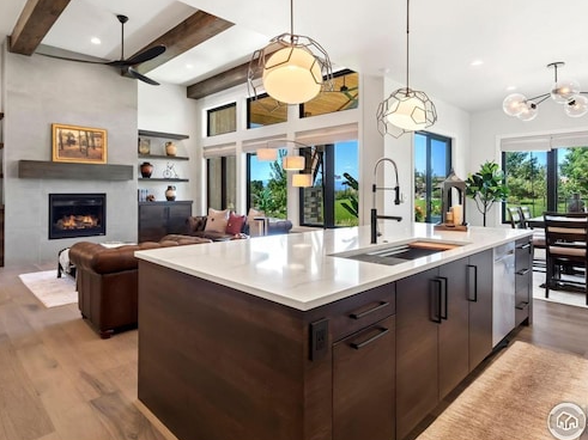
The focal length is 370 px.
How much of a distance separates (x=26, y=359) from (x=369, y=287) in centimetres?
268

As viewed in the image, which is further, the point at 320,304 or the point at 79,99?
the point at 79,99

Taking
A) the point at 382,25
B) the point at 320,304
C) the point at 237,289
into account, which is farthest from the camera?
the point at 382,25

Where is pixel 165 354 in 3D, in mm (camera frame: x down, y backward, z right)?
(679, -1920, -645)

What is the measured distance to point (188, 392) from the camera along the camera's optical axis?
5.78 ft

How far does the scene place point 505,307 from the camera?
2.81 m

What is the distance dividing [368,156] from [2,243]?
5891 mm

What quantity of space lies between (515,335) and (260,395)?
2677 millimetres

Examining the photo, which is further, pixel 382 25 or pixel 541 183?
pixel 541 183

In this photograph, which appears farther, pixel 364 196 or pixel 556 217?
pixel 364 196

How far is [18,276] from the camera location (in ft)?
17.6

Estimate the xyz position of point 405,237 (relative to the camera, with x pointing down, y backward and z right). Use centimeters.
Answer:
(13, -280, 86)

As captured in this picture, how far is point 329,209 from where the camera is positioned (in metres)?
6.64

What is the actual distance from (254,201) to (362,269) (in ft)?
21.9

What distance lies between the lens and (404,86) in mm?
5579

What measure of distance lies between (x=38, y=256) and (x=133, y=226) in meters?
1.58

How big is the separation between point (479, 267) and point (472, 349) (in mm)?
528

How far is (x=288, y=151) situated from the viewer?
699 cm

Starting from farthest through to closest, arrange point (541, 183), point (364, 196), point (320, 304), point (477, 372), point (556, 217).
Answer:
1. point (541, 183)
2. point (364, 196)
3. point (556, 217)
4. point (477, 372)
5. point (320, 304)

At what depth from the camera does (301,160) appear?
552 centimetres

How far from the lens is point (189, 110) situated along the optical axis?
8.92 m

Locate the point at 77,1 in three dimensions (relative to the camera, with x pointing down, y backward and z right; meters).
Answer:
(-2.77, -4.69, -2.73)

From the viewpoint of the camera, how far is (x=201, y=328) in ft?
5.47
